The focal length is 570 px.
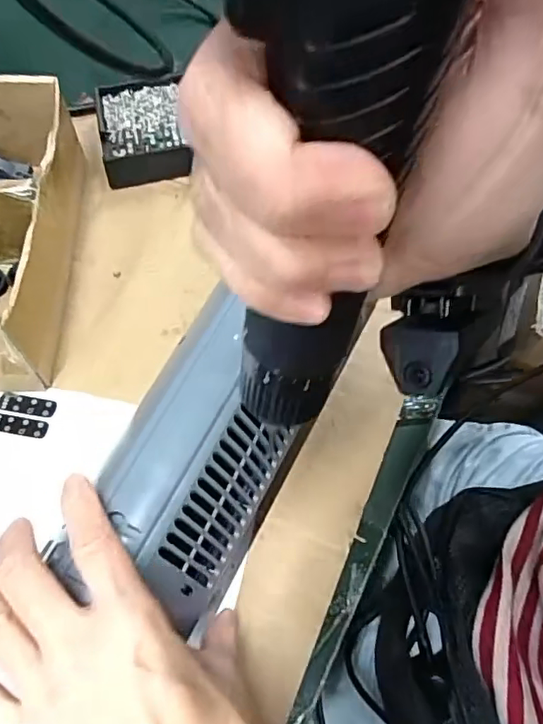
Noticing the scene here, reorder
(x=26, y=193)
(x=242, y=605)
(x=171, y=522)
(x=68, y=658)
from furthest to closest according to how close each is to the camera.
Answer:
(x=26, y=193), (x=242, y=605), (x=171, y=522), (x=68, y=658)

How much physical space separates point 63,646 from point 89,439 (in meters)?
0.168

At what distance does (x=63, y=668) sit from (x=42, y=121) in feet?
1.268

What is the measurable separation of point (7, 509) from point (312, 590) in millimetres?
186

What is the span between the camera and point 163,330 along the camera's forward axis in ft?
1.280

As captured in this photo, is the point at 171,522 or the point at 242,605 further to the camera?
the point at 242,605

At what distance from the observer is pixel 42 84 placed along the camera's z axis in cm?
40.8

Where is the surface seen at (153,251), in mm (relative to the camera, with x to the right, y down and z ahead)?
(-87, -73, 421)

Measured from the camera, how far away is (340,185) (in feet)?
0.407

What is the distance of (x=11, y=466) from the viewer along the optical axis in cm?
33.5

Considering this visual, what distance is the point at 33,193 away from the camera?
0.354 m

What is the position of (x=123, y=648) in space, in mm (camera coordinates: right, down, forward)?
(-53, 102, 183)

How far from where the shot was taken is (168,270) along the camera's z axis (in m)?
0.413

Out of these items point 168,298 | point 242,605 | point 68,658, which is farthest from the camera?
point 168,298

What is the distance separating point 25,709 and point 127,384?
21.8cm

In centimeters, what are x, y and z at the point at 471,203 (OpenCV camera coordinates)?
(4.8, -3.7, 15.1)

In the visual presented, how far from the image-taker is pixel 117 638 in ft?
0.606

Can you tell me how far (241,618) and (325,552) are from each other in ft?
0.195

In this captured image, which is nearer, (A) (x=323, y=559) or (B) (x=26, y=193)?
(A) (x=323, y=559)

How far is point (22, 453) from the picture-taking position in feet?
1.111

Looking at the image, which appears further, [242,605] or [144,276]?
[144,276]

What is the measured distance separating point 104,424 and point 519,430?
403 millimetres

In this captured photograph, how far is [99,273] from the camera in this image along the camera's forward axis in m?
0.408
